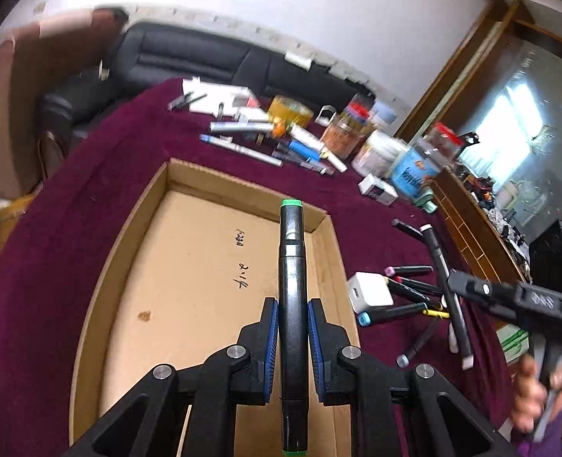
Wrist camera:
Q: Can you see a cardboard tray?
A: Yes.
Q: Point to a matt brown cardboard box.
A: (200, 269)
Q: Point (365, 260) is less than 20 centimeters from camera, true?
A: No.
